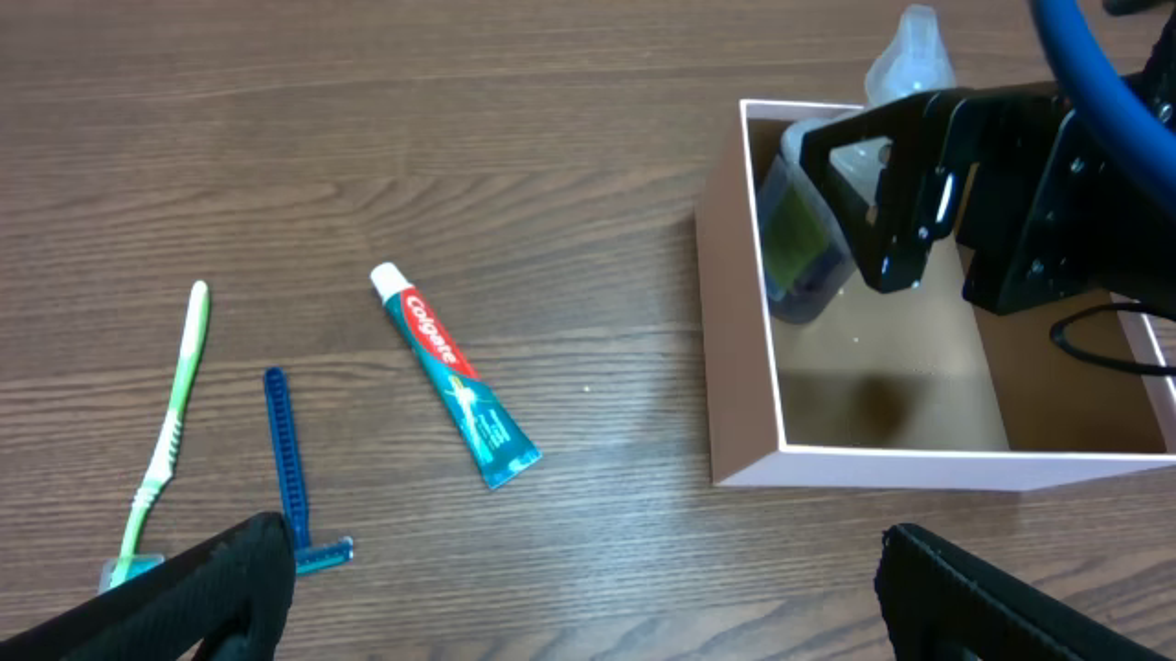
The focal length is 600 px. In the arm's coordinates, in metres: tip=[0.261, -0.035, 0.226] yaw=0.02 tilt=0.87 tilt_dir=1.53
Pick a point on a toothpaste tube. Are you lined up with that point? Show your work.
Toothpaste tube: pixel (504, 450)
Where the gripper would land if lowered straight down: (550, 575)
Offset right in the image: about -0.027 m
Offset up in the image: about 0.063 m
Image right, in the arm's axes = (cos(yaw), sin(yaw)) = (cos(0.02), sin(0.02)) = (1.000, 0.020)
Image up, in the arm's axes = (-sin(yaw), cos(yaw)) = (-0.020, 1.000)
Move = offset right * image right + offset up * image up = -0.027 * (1.000, 0.020) + 0.063 * (-0.020, 1.000) = (-0.028, 0.062) m
Goal = tip + move = (0.261, -0.035) + (-0.028, 0.062) = (0.233, 0.027) m
Distance to move = sqrt((-0.028)^2 + 0.062^2) = 0.068 m
Lined up (within 0.02 m)? 0.068 >= 0.02, so no
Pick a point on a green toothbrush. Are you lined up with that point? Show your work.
Green toothbrush: pixel (160, 467)
Where the gripper would land if lowered straight down: (550, 575)
Offset right in the image: about -0.208 m
Offset up in the image: about 0.050 m
Image right, in the arm's axes = (cos(yaw), sin(yaw)) = (cos(0.02), sin(0.02)) = (1.000, 0.020)
Image up, in the arm's axes = (-sin(yaw), cos(yaw)) = (-0.020, 1.000)
Move = offset right * image right + offset up * image up = -0.208 * (1.000, 0.020) + 0.050 * (-0.020, 1.000) = (-0.209, 0.046) m
Goal = tip + move = (0.261, -0.035) + (-0.209, 0.046) = (0.052, 0.011) m
Distance to move = sqrt((-0.209)^2 + 0.046^2) = 0.214 m
Lined up (within 0.02 m)? 0.214 >= 0.02, so no
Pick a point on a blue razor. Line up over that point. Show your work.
Blue razor: pixel (313, 559)
Where the gripper would land if lowered straight down: (550, 575)
Offset right in the image: about -0.120 m
Offset up in the image: about 0.006 m
Image right, in the arm's axes = (cos(yaw), sin(yaw)) = (cos(0.02), sin(0.02)) = (1.000, 0.020)
Image up, in the arm's axes = (-sin(yaw), cos(yaw)) = (-0.020, 1.000)
Move = offset right * image right + offset up * image up = -0.120 * (1.000, 0.020) + 0.006 * (-0.020, 1.000) = (-0.120, 0.004) m
Goal = tip + move = (0.261, -0.035) + (-0.120, 0.004) = (0.141, -0.031) m
Distance to move = sqrt((-0.120)^2 + 0.004^2) = 0.120 m
Lined up already (within 0.02 m)? 0.120 >= 0.02, so no
